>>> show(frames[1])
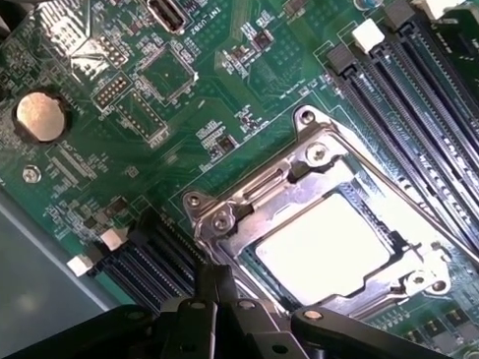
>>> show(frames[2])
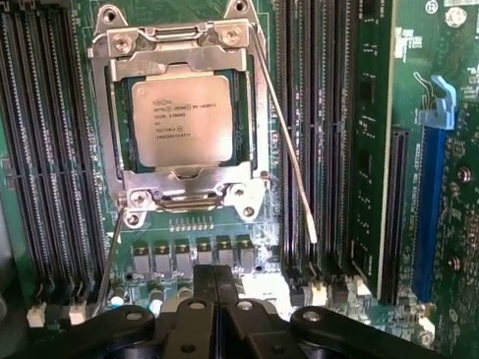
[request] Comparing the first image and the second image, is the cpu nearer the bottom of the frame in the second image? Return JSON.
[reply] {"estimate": "no"}
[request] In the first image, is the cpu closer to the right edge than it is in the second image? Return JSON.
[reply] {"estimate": "yes"}
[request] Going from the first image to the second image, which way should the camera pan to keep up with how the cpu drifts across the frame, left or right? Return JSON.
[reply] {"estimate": "left"}
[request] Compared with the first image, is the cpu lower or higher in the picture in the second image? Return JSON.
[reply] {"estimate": "higher"}
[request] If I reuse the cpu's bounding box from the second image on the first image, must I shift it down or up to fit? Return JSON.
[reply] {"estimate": "down"}
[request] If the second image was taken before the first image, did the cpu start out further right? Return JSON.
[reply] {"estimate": "no"}
